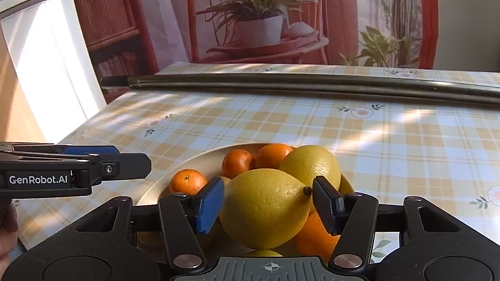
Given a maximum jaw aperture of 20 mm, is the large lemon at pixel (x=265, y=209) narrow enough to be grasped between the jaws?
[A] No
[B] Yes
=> [A]
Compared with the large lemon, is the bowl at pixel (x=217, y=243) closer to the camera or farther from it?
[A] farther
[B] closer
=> [A]
